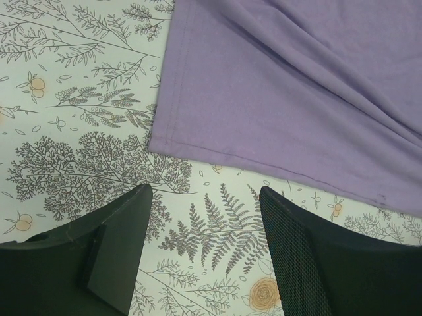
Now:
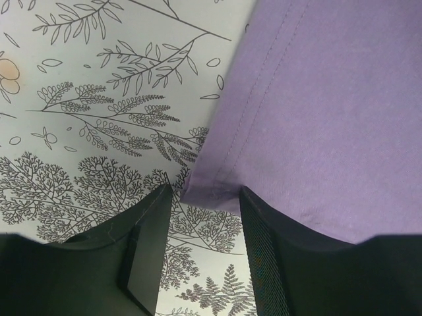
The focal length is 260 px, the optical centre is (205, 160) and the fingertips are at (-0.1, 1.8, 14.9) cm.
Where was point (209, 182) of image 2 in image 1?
[163, 138]
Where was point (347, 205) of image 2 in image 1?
[245, 139]
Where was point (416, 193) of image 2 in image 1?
[278, 125]
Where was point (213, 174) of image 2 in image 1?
[164, 132]
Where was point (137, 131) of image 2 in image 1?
[116, 111]
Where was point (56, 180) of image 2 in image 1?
[63, 154]
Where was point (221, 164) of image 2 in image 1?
[168, 124]
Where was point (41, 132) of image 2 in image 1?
[55, 120]
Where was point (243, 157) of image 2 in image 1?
[179, 118]
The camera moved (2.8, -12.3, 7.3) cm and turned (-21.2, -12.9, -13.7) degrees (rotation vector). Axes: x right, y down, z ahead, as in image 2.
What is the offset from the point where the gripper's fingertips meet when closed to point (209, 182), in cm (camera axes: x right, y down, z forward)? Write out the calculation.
Match in image 1: (163, 138)
Lens distortion: small
Corrected for the turn = (163, 138) rotated by (21.2, 12.9, 13.7) degrees = (240, 31)
Shift in y = 31 - 182 = -151 px
Pixels from centre = 31 - 160 = -129 px
Depth = (focal length × move down - pixels from centre × move ahead) / shift = (260 × (-12.3) - (-129) × 7.3) / (-151) = (-3198 - (-941.7)) / (-151) = -2256.3 / (-151) = 14.9 cm
Right of the camera = (x - centre x) × depth / focal length = (209 - 205) × 14.9 / 260 = 0.2 cm
Down from the camera = (y - centre y) × depth / focal length = (182 - 160) × 14.9 / 260 = 1.3 cm
Offset = (right, down, depth) - fingertips = (0.2, 1.3, 14.9) - (-0.1, 1.8, 14.9) = (0.3, -0.5, 0.0) cm
If I closed now, would that point be between the fingertips? yes
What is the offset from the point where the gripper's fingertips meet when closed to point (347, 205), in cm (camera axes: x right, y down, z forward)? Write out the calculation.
Match in image 1: (245, 139)
Lens distortion: small
Corrected for the turn = (245, 139) rotated by (21.2, 12.9, 13.7) degrees = (333, 50)
Shift in y = 50 - 205 = -155 px
Pixels from centre = 50 - 160 = -110 px
Depth = (focal length × move down - pixels from centre × move ahead) / shift = (260 × (-12.3) - (-110) × 7.3) / (-155) = (-3198 - (-803)) / (-155) = -2395 / (-155) = 15.5 cm
Right of the camera = (x - centre x) × depth / focal length = (347 - 205) × 15.5 / 260 = 8.5 cm
Down from the camera = (y - centre y) × depth / focal length = (205 - 160) × 15.5 / 260 = 2.7 cm
Offset = (right, down, depth) - fingertips = (8.5, 2.7, 15.5) - (-0.1, 1.8, 14.9) = (8.6, 0.9, 0.6) cm
If I closed now, would that point be between the fingertips? no
